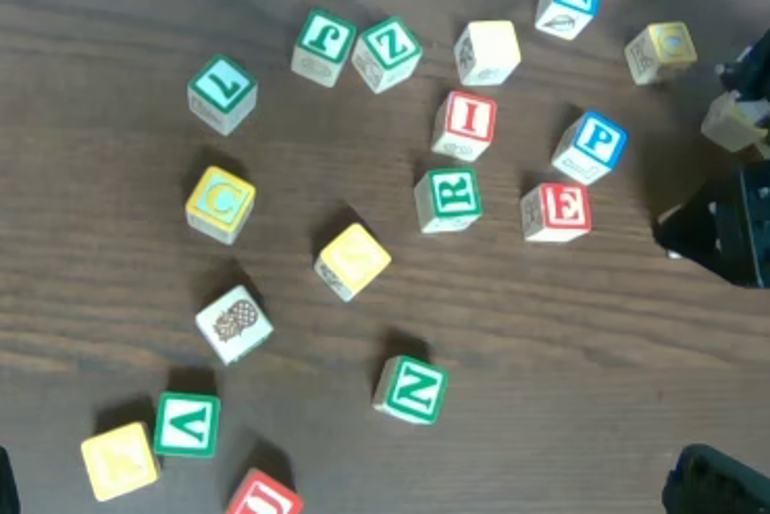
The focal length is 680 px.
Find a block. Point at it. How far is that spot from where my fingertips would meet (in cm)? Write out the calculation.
Where the fingertips would meet: pixel (329, 485), depth ~ 9.5 cm
Block: pixel (115, 452), depth ~ 33.3 cm
Ahead = object depth - fingertip depth = 33.3 - 9.5 = 23.8 cm
Right of the fingertips ~ -10.8 cm
Down from the fingertips ~ 6.8 cm
Straight-line distance = sqrt(ahead**2 + right**2 + down**2) = sqrt(23.8**2 + (-10.8)**2 + 6.8**2) = 27.0 cm
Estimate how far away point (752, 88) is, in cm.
36.0
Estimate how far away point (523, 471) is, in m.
0.394
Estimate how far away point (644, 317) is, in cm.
43.1
